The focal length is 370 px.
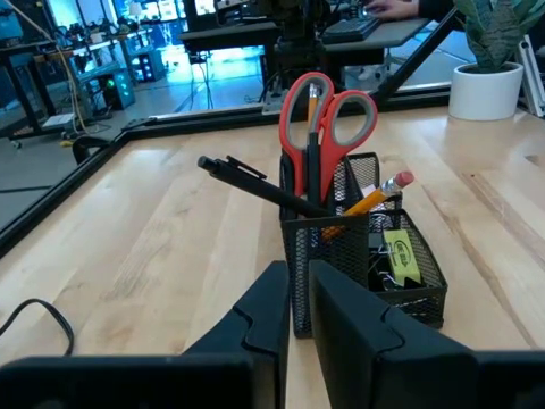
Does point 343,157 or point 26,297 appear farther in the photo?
point 26,297

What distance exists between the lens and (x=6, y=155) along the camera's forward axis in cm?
368.5

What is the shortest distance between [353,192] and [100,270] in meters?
0.266

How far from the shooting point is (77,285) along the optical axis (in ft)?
1.141

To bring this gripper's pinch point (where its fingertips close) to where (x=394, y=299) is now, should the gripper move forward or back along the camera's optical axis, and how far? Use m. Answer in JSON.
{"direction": "forward", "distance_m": 0.136}

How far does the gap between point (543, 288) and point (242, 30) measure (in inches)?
45.79

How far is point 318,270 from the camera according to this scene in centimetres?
9.7

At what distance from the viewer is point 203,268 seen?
349mm

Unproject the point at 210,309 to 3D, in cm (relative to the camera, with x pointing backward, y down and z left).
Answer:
(-30.0, 8.7, 5.1)

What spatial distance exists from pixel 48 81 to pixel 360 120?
469.5 cm

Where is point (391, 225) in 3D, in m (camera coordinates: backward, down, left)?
(-0.320, 0.018, -0.102)

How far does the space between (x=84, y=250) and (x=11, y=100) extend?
532.5 cm

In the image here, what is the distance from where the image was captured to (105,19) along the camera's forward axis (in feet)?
13.401

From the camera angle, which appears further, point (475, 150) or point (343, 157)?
point (475, 150)

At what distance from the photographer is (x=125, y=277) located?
1.149 ft

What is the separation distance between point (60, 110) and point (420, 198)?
4.835 m

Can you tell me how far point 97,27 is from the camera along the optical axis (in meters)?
4.046

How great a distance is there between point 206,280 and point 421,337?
0.952ft

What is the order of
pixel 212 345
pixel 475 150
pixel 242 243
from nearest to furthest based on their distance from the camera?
pixel 212 345
pixel 242 243
pixel 475 150

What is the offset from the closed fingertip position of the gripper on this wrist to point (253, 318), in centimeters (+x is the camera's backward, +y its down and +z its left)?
(4.0, 0.1, 1.0)

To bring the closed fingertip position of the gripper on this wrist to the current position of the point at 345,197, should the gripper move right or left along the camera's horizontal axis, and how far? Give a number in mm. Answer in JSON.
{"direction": "right", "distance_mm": 46}

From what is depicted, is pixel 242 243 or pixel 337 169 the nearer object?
pixel 337 169

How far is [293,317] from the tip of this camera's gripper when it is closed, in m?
0.160

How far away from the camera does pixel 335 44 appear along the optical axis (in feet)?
3.571

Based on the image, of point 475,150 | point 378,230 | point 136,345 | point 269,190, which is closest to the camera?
point 269,190

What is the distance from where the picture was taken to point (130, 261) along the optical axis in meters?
0.375

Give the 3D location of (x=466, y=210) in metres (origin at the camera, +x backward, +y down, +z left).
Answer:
(-0.381, 0.006, -0.198)
